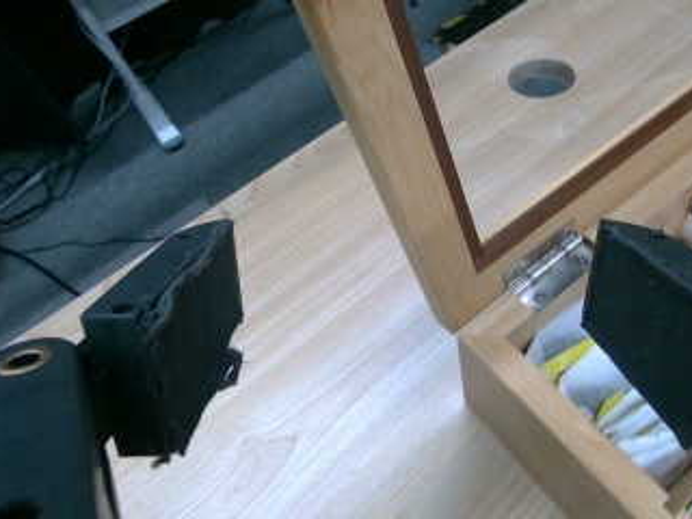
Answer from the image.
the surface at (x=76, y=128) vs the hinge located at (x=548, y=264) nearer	hinge located at (x=548, y=264)
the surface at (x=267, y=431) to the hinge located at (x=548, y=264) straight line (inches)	6.4
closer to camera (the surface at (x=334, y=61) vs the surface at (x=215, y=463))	surface at (x=334, y=61)
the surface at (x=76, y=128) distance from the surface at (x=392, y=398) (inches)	59.7
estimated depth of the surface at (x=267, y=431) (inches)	9.7
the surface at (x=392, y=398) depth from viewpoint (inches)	9.4
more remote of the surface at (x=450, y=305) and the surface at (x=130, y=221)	surface at (x=130, y=221)
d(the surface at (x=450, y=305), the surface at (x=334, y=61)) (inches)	3.6
